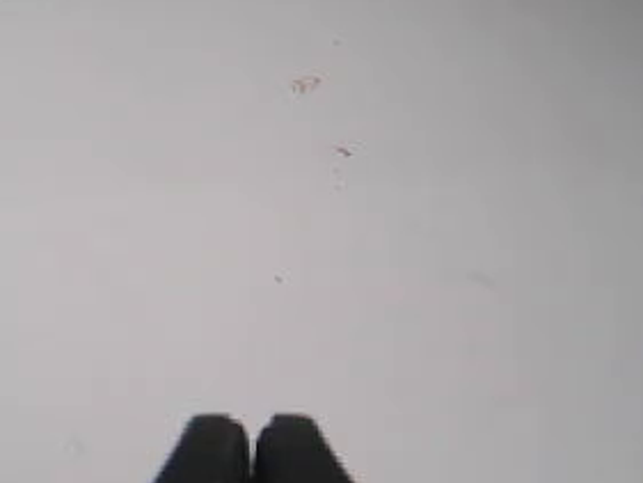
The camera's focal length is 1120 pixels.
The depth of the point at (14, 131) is fifty-two centimetres.
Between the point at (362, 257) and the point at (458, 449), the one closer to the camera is the point at (458, 449).
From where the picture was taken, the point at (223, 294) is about forty-three centimetres away.
